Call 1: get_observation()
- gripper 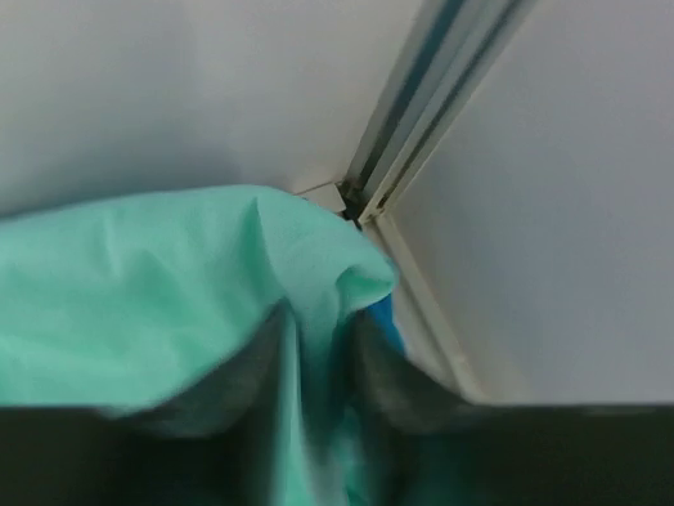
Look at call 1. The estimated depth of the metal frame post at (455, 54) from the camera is 216 mm.
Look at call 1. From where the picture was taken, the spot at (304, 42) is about 193 mm away.
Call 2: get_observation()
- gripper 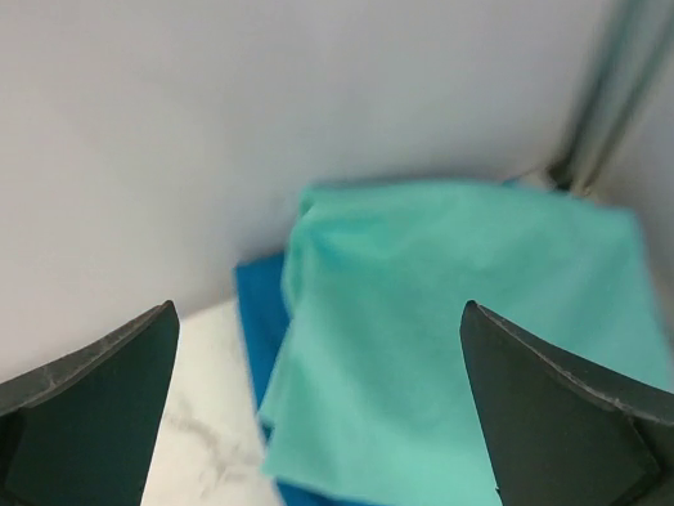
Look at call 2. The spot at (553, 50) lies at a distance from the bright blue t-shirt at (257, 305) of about 233 mm.
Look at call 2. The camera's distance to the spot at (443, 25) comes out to 225 mm.
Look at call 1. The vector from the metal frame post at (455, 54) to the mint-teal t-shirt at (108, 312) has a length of 178 mm.
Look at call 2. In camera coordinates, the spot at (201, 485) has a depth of 337 mm.
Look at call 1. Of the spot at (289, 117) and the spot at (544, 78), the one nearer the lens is the spot at (544, 78).
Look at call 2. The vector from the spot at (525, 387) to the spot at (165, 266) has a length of 270 mm.
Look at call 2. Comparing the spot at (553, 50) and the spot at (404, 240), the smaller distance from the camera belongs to the spot at (553, 50).
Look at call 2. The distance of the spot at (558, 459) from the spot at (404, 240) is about 228 mm.
